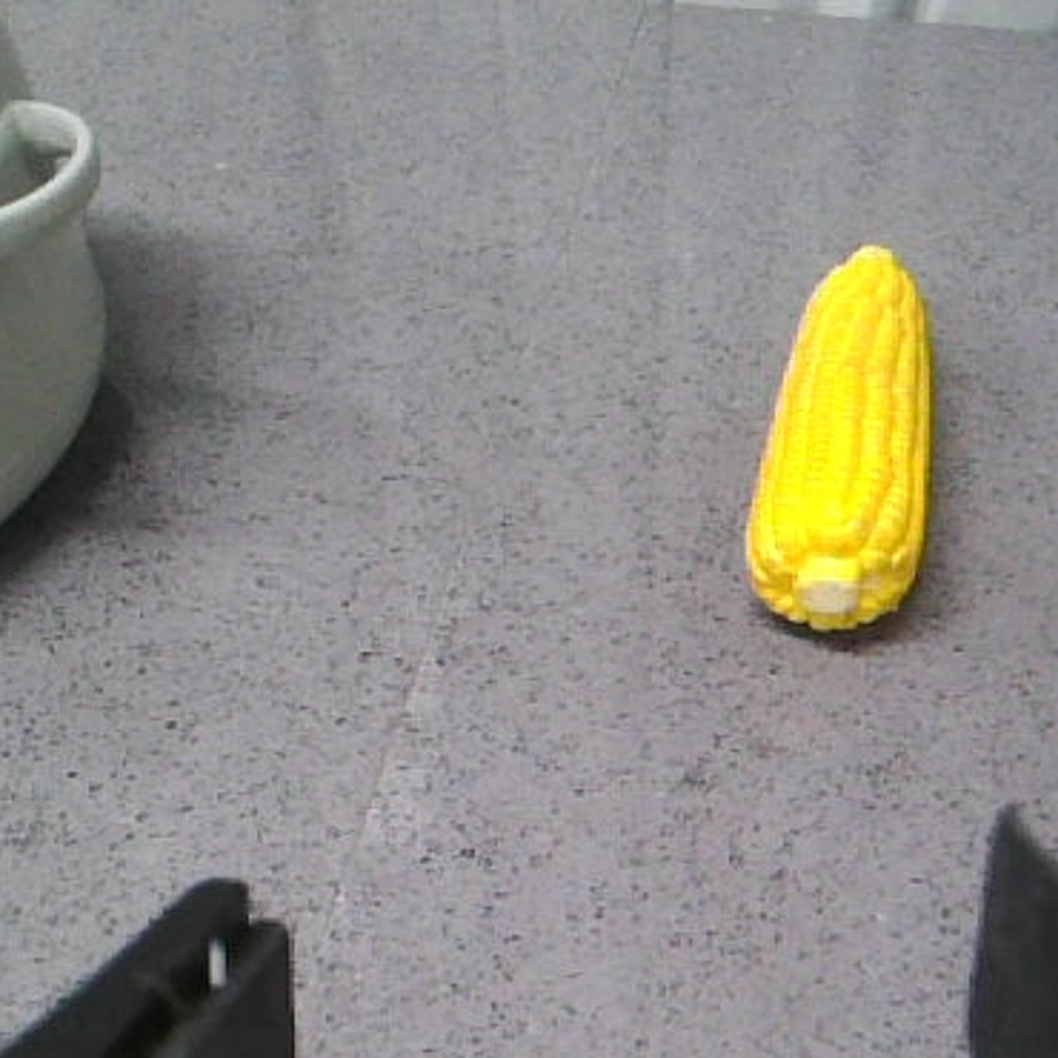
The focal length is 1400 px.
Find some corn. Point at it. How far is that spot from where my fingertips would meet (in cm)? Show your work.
Where the fingertips would meet: pixel (633, 971), depth: about 11.7 cm
Corn: pixel (844, 473), depth: about 39.8 cm
Ahead = object depth - fingertip depth = 39.8 - 11.7 = 28.1 cm
Right of the fingertips: about 6.7 cm
Down from the fingertips: about -6.3 cm
Total distance = sqrt(ahead^2 + right^2 + down^2) = sqrt(28.1^2 + 6.7^2 + (-6.3)^2) = 29.6 cm
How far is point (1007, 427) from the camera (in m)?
0.488
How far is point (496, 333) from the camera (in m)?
0.524
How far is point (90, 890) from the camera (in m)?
0.355
